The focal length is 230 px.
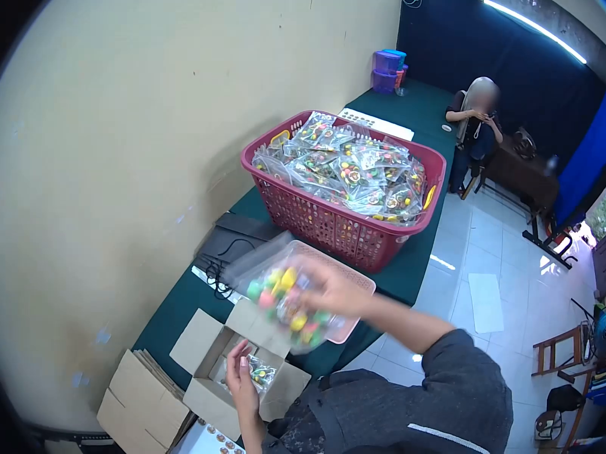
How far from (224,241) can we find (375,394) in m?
0.756

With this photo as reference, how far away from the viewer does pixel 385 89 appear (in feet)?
5.633

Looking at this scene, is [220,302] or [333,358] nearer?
[333,358]

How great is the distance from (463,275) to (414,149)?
1.431 metres

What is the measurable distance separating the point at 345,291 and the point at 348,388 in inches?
6.42

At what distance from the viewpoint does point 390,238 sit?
580 millimetres

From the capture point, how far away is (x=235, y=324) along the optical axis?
0.613m

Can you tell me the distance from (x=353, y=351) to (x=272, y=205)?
54.4 centimetres

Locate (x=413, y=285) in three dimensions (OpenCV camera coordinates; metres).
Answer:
(0.370, 0.199, 0.703)

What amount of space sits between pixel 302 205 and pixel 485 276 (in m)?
1.849

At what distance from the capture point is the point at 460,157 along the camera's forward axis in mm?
1780

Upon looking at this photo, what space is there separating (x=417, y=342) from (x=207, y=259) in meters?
0.768

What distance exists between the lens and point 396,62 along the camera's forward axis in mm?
1546

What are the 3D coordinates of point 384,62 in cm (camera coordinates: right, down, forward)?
(65.7, -142.4, 153.8)

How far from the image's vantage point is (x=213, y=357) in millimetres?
596

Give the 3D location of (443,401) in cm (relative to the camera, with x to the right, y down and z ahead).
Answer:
(15.1, 19.8, 16.8)

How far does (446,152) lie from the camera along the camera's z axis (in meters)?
1.231

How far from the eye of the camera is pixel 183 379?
603mm

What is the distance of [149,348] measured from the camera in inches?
25.36
